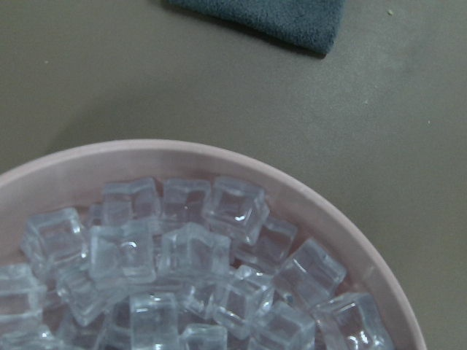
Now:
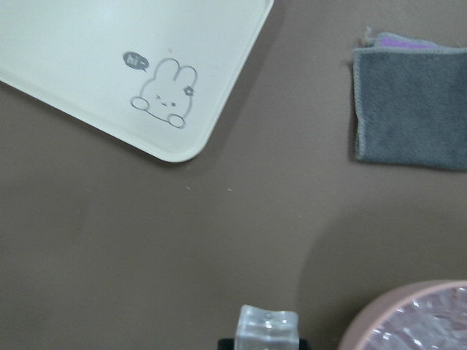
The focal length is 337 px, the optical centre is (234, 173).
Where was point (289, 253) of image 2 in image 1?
[13, 113]
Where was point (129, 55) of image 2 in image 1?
out of view
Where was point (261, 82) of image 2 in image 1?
out of view
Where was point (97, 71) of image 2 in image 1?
out of view
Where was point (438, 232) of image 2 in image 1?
[254, 131]
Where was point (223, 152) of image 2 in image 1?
out of view
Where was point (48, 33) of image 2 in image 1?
out of view
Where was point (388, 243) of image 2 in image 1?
[174, 131]
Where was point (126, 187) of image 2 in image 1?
out of view
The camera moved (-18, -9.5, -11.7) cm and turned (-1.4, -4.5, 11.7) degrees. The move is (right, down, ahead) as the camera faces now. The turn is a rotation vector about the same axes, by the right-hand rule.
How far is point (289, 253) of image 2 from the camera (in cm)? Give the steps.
In image 1: (13, 113)
Lens distortion: small
With the camera's turn undone = (13, 113) rotated by (1.4, 4.5, -11.7) degrees = (40, 149)
Parallax in x = 40 - 289 = -249 px
Pixels from centre = 40 - 234 = -194 px
Depth = (focal length * move right - pixels from centre * move ahead) / parallax = (337 * (-18) - (-194) * (-11.7)) / (-249) = (-6066 - 2269.8) / (-249) = -8335.8 / (-249) = 33.5 cm
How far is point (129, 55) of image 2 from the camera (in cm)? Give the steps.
In image 1: out of view, so can't triangulate
Depth by eye ~ 34.8 cm
